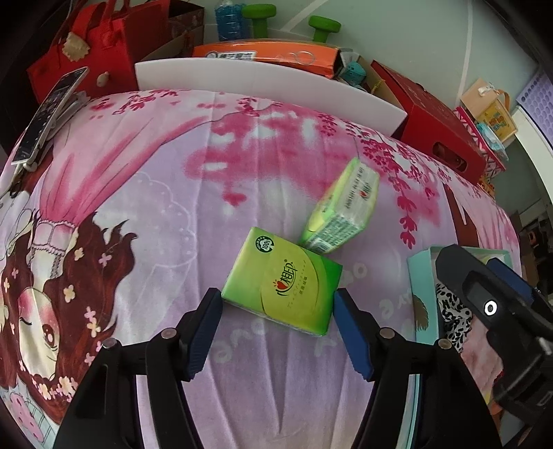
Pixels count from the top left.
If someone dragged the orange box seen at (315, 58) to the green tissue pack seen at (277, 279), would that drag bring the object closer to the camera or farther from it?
Closer.
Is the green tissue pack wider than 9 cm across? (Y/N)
N.
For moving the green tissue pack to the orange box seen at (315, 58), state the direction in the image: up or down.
Up.
